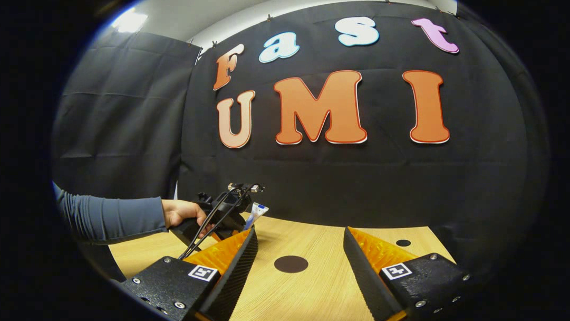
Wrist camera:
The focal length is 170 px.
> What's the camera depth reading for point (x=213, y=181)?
93.5cm
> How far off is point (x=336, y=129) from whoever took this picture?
54.8cm
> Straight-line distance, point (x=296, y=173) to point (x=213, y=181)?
54.7cm
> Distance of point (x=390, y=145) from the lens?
46.4cm
